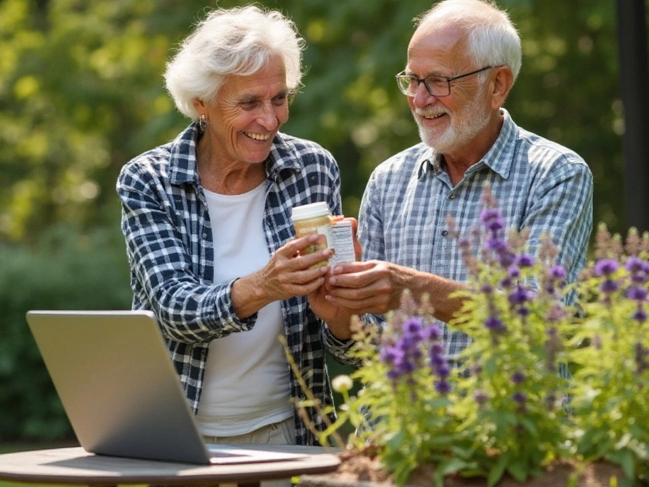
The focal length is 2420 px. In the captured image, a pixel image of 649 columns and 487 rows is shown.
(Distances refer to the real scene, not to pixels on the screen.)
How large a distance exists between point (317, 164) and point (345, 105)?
12.4m

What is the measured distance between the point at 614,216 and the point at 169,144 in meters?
13.4

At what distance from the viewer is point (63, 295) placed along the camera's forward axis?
21.4 m

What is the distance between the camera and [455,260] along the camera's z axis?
7.24m

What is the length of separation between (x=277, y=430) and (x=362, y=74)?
12565 mm

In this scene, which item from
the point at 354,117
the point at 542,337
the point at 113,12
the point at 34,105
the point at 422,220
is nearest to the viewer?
the point at 542,337

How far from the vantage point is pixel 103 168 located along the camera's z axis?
36.1m

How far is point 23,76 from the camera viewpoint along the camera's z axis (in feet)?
86.0

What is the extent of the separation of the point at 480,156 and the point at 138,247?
120cm

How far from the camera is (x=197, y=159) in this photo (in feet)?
24.2

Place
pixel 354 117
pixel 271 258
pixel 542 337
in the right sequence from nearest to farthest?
pixel 542 337, pixel 271 258, pixel 354 117

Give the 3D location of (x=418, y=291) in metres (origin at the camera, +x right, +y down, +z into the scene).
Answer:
(0.25, 0.13, 6.48)

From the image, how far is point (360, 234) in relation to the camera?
7734 millimetres

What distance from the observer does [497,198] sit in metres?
7.14

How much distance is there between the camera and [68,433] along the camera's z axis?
21484 mm

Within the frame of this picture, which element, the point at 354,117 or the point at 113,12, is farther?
the point at 113,12

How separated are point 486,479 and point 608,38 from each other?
14979 mm

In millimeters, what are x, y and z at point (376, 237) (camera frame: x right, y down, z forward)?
(164, -18, 7667)

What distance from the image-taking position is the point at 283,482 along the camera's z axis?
267 inches

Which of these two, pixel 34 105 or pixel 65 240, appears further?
pixel 34 105

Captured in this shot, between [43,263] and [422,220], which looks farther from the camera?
[43,263]

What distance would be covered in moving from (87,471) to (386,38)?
44.7 feet

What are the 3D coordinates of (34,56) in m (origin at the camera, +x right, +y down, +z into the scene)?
(-3.16, -2.04, 26.44)
